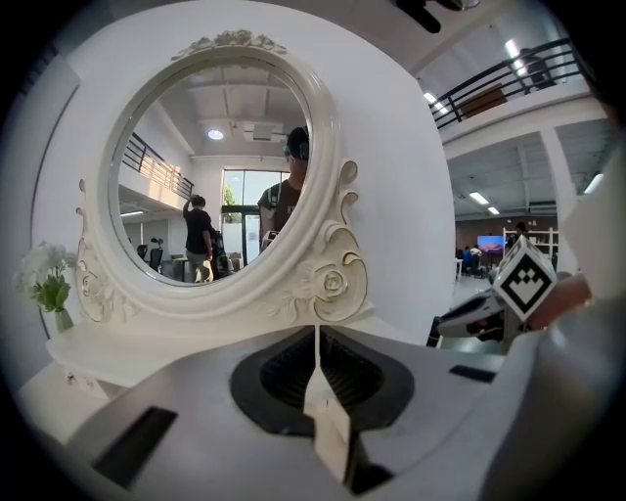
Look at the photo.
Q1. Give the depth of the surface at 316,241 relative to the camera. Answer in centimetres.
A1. Around 24.5 centimetres.

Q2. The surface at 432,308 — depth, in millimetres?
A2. Estimated at 466 millimetres.

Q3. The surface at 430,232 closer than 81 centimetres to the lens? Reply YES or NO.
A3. YES

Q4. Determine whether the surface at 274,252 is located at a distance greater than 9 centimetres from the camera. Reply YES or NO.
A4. YES

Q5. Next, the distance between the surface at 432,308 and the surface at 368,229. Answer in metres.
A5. Best guess: 0.448 metres.

